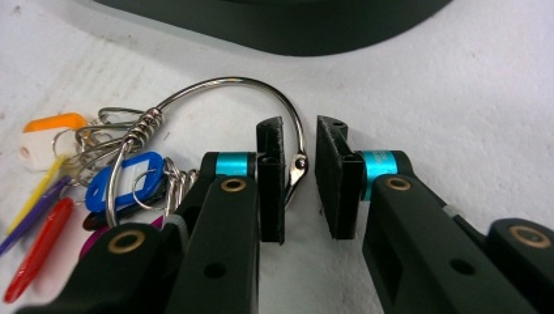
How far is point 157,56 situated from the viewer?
163mm

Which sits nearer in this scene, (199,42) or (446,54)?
(446,54)

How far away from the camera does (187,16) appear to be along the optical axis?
149 mm

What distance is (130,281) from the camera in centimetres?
4.7

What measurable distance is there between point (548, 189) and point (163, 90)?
0.165 m

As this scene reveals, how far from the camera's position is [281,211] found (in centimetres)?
8.5

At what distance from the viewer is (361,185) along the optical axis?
7.8 cm

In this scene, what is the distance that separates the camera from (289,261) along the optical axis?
103mm

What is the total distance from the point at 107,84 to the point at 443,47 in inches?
6.96

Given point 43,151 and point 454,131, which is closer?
point 454,131

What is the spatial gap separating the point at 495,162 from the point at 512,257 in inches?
2.09

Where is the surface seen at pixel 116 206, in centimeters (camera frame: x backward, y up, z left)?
(-12.1, -2.1, 6.8)

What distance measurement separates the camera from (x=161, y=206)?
0.395 feet

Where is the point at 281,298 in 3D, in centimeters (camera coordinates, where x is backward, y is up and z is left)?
(-9.9, -5.0, -0.2)

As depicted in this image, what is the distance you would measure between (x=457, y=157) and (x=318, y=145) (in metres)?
0.048

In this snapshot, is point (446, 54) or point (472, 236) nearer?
point (472, 236)

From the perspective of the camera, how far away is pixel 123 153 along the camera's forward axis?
0.418 ft

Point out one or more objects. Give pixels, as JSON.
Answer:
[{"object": "ring", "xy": [229, 84]}]
